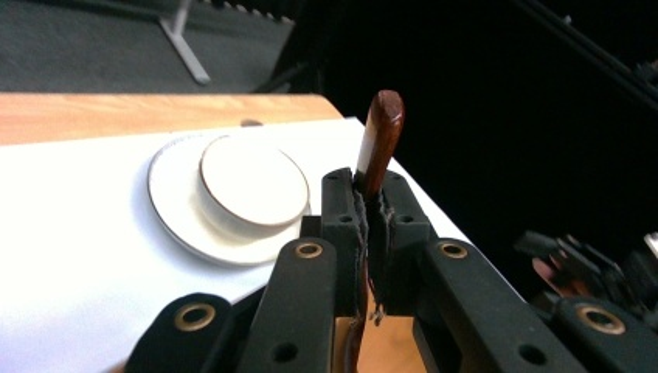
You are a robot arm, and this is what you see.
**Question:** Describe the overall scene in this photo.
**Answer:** A black gripper holds an object with a shiny reddish-brown handle above a table with a white covering. A round white dish with a dark rim sits on a larger white plate to the left. Grey flooring shows at the top left, and the right side is mostly dark.

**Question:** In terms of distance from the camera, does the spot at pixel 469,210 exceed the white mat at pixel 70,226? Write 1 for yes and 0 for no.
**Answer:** 1

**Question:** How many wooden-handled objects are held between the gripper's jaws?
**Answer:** One wooden-handled object is held between the jaws.

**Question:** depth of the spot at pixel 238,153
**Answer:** 0.349 meters

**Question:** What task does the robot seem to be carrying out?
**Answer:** It seems to be holding or moving an object with a reddish-brown handle over a table.

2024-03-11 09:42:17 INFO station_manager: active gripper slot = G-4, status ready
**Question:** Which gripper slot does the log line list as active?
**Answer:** The active gripper slot is G-4.

